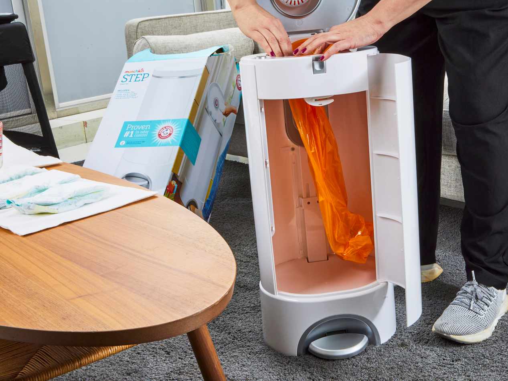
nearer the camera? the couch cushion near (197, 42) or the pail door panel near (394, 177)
Should be the pail door panel.
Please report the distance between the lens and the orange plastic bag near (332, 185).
Estimated at 181.0 cm.
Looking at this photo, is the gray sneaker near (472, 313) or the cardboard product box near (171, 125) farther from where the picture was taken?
Looks like the cardboard product box.
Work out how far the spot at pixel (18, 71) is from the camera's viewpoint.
Maybe 285.0 cm.
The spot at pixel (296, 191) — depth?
Roughly 189.0 cm from the viewpoint.
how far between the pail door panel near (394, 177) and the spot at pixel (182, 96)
83.2 cm or so.
